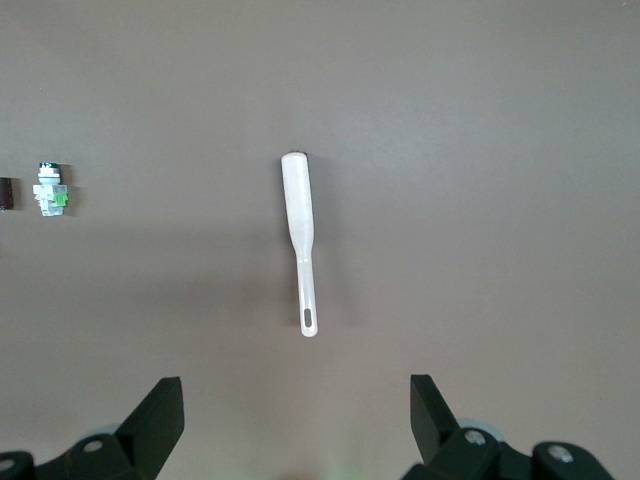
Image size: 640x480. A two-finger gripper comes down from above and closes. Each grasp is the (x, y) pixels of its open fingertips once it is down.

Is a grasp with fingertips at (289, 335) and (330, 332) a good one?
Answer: No

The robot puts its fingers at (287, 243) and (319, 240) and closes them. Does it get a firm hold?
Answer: Yes

